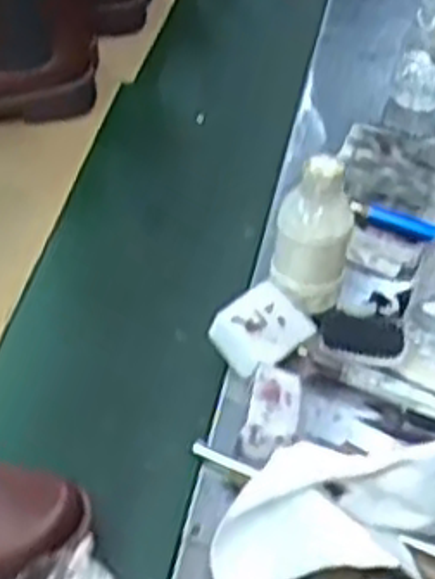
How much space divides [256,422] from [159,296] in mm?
237

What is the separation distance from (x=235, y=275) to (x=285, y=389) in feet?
0.671

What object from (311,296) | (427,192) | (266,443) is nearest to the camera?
(266,443)

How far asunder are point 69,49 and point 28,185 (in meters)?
0.149

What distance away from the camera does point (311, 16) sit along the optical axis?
130.0cm

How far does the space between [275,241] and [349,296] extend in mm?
109

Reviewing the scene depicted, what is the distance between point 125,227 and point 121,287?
9.7 centimetres

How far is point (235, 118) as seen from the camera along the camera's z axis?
1.123 m

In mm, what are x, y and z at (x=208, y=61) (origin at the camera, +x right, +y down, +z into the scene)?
(-11, -264, 1201)

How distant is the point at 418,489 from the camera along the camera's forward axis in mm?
641

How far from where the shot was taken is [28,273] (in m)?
0.927

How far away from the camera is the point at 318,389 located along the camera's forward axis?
2.542 ft

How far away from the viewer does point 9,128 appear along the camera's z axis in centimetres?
107.5

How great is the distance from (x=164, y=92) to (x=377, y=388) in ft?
1.821

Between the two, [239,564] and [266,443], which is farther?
[266,443]

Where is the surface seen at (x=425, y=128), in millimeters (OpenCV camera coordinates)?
(212, -163, 1038)

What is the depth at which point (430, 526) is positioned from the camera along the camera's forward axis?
648mm

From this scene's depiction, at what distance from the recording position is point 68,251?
3.143 feet

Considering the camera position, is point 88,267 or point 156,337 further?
point 88,267

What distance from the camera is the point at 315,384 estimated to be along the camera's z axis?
77.8 cm

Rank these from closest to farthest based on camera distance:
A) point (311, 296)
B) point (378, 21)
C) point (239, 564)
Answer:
1. point (239, 564)
2. point (311, 296)
3. point (378, 21)

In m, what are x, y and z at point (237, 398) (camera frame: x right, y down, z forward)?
(0.015, 0.084, 0.787)

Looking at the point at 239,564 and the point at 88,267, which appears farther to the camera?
the point at 88,267
